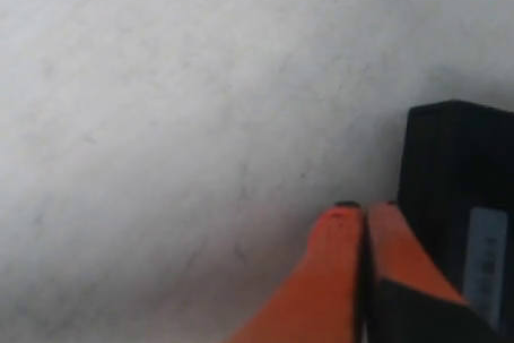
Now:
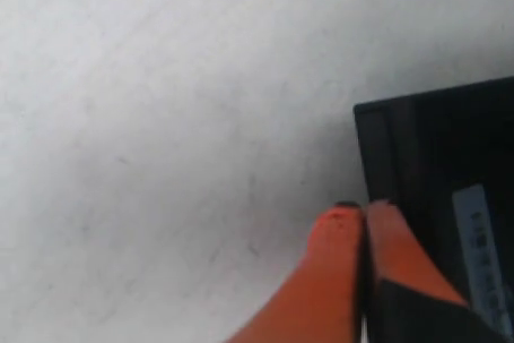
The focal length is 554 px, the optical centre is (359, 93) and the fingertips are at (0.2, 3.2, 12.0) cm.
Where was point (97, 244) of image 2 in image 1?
[51, 239]
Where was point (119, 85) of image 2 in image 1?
[87, 46]
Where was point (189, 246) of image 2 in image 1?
[163, 245]
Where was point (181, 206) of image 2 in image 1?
[157, 197]
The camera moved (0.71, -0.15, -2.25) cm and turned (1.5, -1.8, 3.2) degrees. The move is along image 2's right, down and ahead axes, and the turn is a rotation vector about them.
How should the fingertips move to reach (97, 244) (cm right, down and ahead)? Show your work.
In image 1: (51, 239)
Lens distortion: small
Corrected for the turn = (51, 239) rotated by (-1.5, 1.8, -3.2) degrees = (80, 268)
Parallax in y = 268 - 244 = 24 px
Pixels from centre = 268 - 93 = 175 px
Depth = (focal length * move down - pixels from centre * move ahead) / parallax = (554 * (-0.15) - 175 * (-2.25)) / 24 = (-83.1 - (-393.75)) / 24 = 310.65 / 24 = 12.9 cm
Right of the camera = (x - centre x) * depth / focal length = (97 - 359) * 12.9 / 554 = -6.1 cm
Down from the camera = (y - centre y) * depth / focal length = (244 - 93) * 12.9 / 554 = 3.5 cm
Offset = (right, down, depth) - fingertips = (-6.1, 3.5, 12.9) - (0.2, 3.2, 12.0) = (-6.3, 0.3, 0.9) cm
Between the fingers? no
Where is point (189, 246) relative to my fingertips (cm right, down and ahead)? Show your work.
In image 1: (163, 245)
Lens distortion: small
Corrected for the turn = (163, 245) rotated by (-1.5, 1.8, -3.2) degrees = (190, 269)
Parallax in y = 269 - 246 = 23 px
Pixels from centre = 269 - 93 = 176 px
Depth = (focal length * move down - pixels from centre * move ahead) / parallax = (554 * (-0.15) - 176 * (-2.25)) / 23 = (-83.1 - (-396)) / 23 = 312.9 / 23 = 13.6 cm
Right of the camera = (x - centre x) * depth / focal length = (189 - 359) * 13.6 / 554 = -4.2 cm
Down from the camera = (y - centre y) * depth / focal length = (246 - 93) * 13.6 / 554 = 3.8 cm
Offset = (right, down, depth) - fingertips = (-4.2, 3.8, 13.6) - (0.2, 3.2, 12.0) = (-4.4, 0.6, 1.6) cm
Between the fingers? maybe
